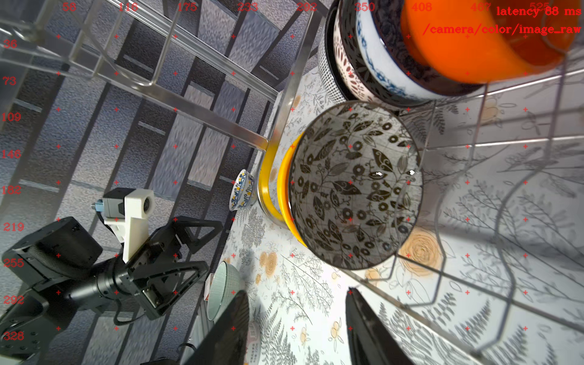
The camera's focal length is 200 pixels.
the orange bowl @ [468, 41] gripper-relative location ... Right: 88 millimetres, up: 102 millimetres, forward: 63 millimetres.
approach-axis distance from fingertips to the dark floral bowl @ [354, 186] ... 115 millimetres.
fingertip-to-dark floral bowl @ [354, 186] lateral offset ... Right: 56 millimetres.
